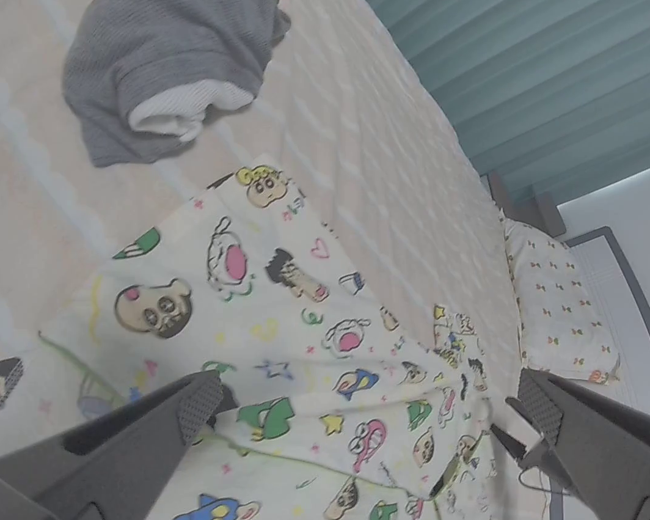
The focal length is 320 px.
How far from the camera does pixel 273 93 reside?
0.352m

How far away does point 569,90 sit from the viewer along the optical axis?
1.046 metres

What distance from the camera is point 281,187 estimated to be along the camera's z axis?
29.7cm

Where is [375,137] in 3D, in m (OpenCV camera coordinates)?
(0.086, -0.216, 0.528)

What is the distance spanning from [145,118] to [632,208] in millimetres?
1876

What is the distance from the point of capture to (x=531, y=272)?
3.240 feet

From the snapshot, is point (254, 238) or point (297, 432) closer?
point (297, 432)

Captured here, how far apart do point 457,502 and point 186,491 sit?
379 mm

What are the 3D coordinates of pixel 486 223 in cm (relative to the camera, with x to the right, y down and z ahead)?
(54.3, -11.6, 97.9)

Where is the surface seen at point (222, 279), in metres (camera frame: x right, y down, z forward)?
(-0.076, 0.015, 0.234)

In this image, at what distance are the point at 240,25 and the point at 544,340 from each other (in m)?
1.038

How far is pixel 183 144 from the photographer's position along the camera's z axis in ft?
0.746

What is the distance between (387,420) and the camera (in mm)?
292

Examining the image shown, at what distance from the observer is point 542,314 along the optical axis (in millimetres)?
870

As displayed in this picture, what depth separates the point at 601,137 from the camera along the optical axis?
1.131 metres

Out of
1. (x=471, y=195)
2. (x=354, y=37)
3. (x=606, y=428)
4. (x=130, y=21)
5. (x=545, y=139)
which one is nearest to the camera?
(x=606, y=428)

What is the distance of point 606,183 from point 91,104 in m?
2.047

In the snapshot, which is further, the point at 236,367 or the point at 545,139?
the point at 545,139

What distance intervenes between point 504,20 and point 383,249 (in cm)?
126.1

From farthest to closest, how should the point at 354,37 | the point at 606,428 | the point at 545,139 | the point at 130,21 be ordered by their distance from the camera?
the point at 545,139 > the point at 354,37 > the point at 130,21 > the point at 606,428

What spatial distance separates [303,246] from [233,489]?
203 millimetres

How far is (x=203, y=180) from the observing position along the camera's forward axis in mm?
254

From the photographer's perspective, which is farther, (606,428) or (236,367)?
(236,367)
